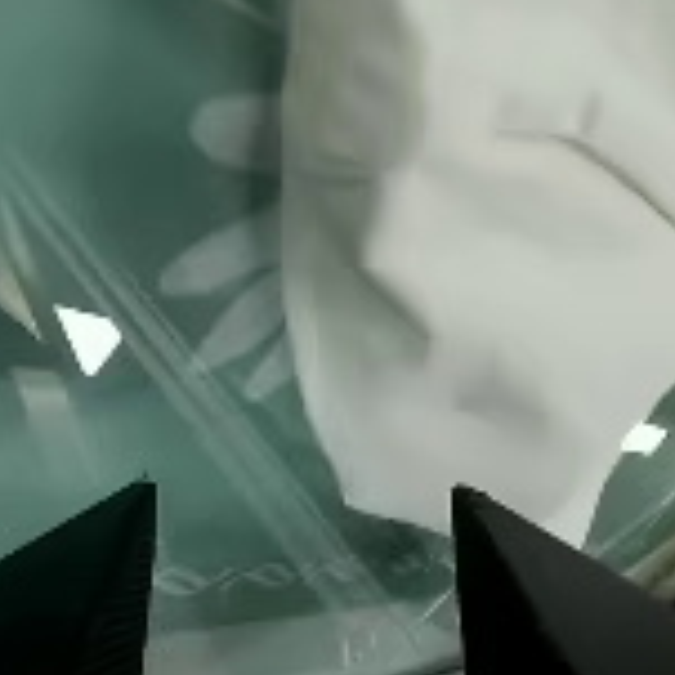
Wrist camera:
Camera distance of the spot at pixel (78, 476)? 20.1 centimetres
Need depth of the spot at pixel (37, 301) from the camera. 16.6 centimetres
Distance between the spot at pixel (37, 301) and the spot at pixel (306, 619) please 18.0 centimetres
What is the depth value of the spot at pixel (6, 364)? 17.0 centimetres
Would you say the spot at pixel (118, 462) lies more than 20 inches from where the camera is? no
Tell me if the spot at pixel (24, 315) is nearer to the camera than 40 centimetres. yes
